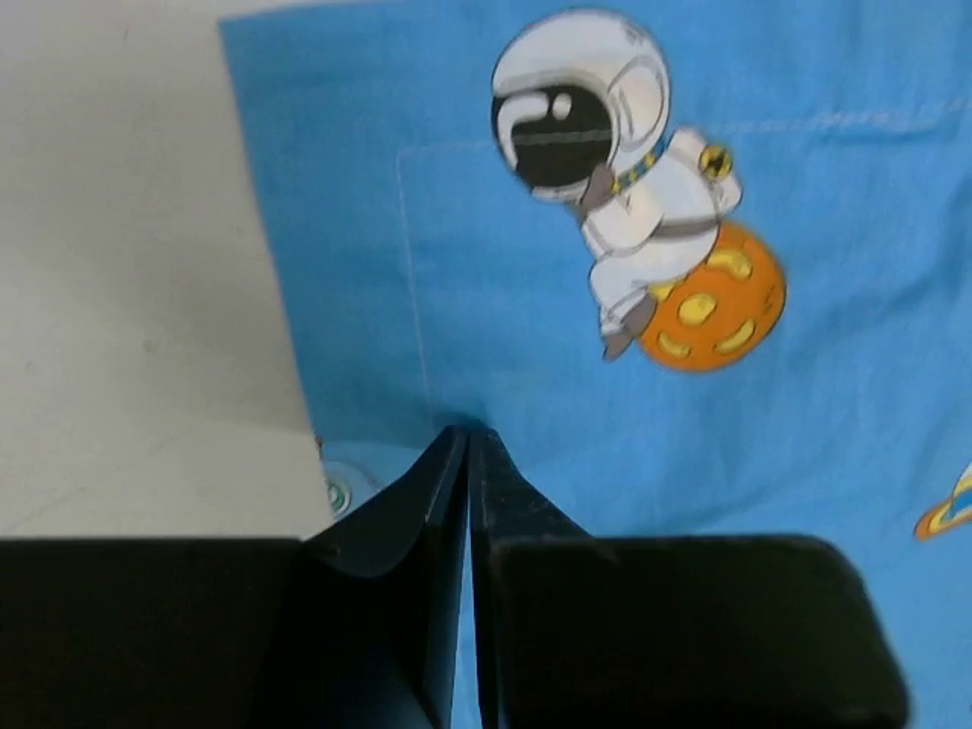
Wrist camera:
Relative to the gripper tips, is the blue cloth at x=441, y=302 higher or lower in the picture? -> Higher.
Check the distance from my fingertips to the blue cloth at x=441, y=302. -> 36 mm.
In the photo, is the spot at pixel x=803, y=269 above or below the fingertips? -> Above.
